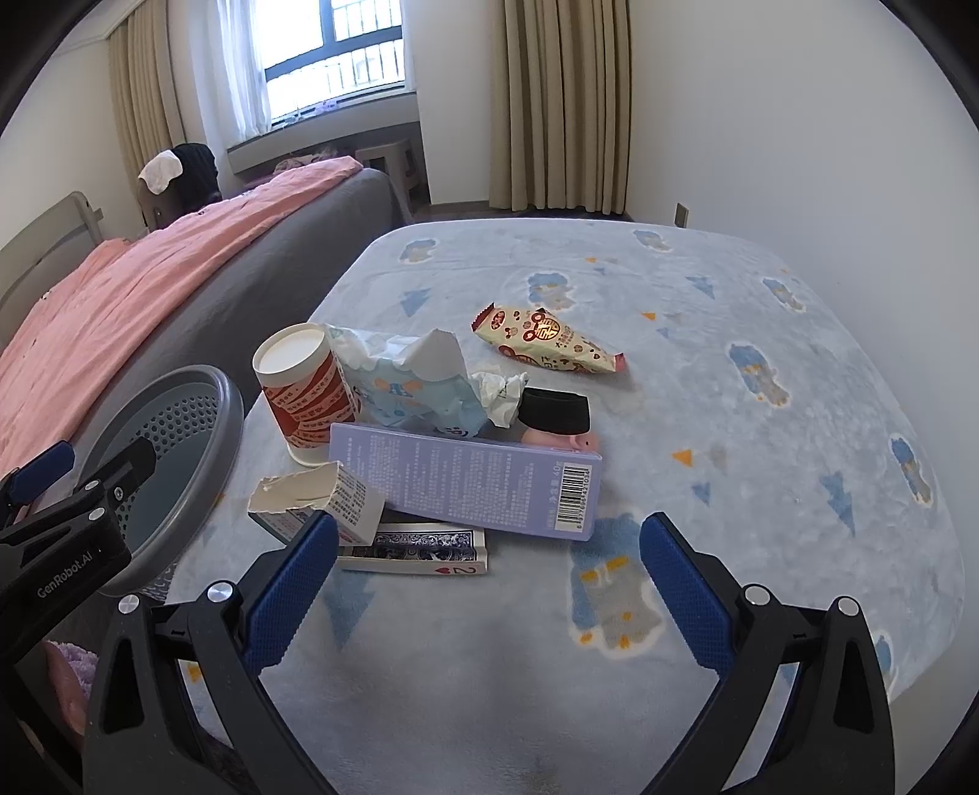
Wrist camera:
Give your best guess for how wide the snack wrapper at [525, 335] is.
a. 0.022m
b. 0.041m

b

Camera distance of the snack wrapper at [525, 335]?
a. 0.297m
b. 0.152m

a

